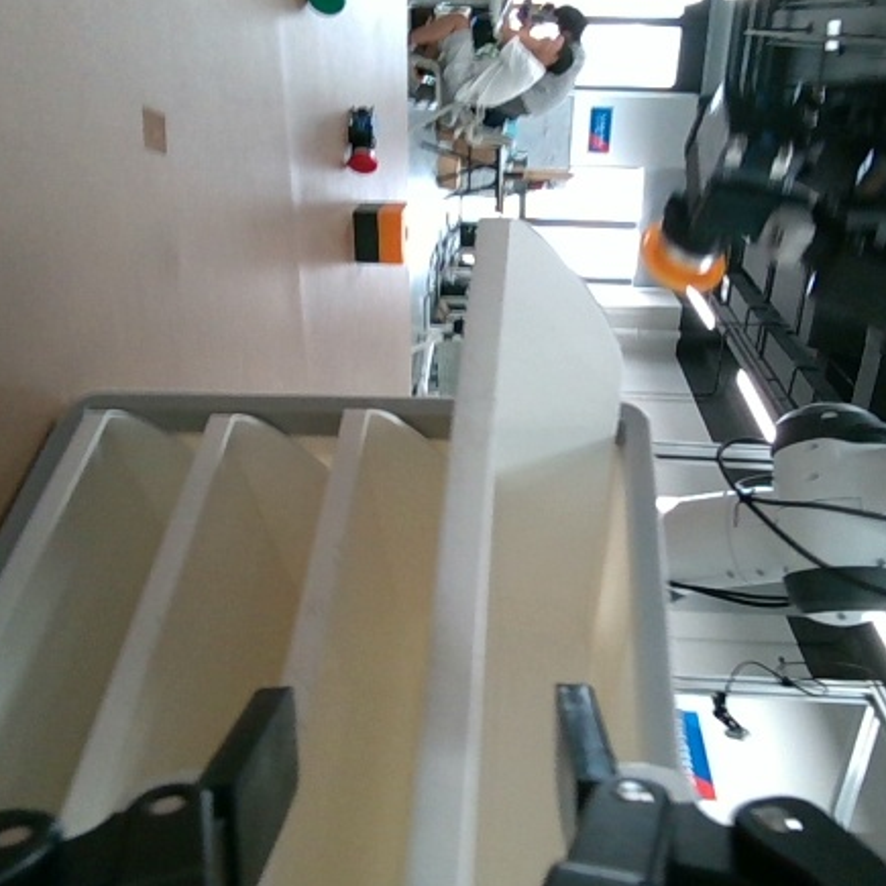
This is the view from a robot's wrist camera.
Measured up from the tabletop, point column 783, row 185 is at 35 centimetres.
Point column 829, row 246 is 38 centimetres above the tabletop.
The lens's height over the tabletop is 23 centimetres.
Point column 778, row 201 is 35 centimetres above the tabletop.
